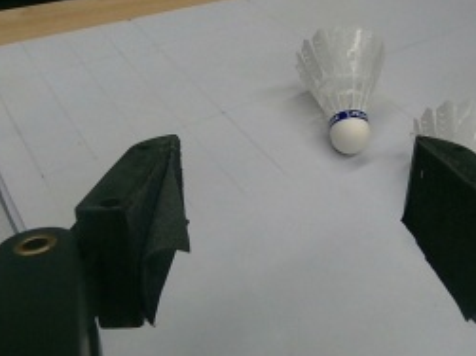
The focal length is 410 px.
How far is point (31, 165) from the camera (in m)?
0.235
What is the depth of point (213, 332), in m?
0.181
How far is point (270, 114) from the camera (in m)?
0.292
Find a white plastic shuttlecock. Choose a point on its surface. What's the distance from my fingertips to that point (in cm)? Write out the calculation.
Where the fingertips would meet: pixel (293, 175), depth ≈ 10.8 cm
White plastic shuttlecock: pixel (340, 57), depth ≈ 26.7 cm
Ahead = object depth - fingertip depth = 26.7 - 10.8 = 15.9 cm
Right of the fingertips ≈ 3.7 cm
Down from the fingertips ≈ -8.4 cm
Distance = √(ahead² + right² + down²) = √(15.9² + 3.7² + (-8.4)²) = 18.4 cm
